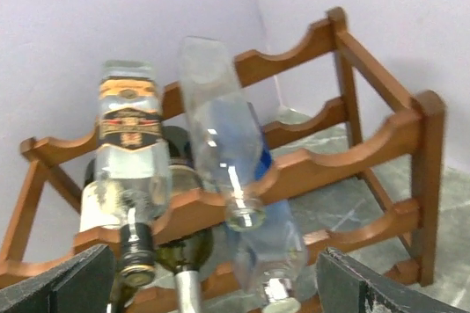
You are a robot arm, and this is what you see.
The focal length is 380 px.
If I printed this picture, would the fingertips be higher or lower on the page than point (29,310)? higher
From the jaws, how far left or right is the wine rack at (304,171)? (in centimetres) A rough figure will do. right 7 centimetres
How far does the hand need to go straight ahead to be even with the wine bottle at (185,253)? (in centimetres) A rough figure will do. 15 centimetres
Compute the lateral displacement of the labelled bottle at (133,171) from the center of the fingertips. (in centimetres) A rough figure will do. left 8 centimetres
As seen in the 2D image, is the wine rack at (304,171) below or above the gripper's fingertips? above
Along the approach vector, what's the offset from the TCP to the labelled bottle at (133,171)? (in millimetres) 160 millimetres
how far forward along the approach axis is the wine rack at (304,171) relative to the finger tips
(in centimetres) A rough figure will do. 14 centimetres
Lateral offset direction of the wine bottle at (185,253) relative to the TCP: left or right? left
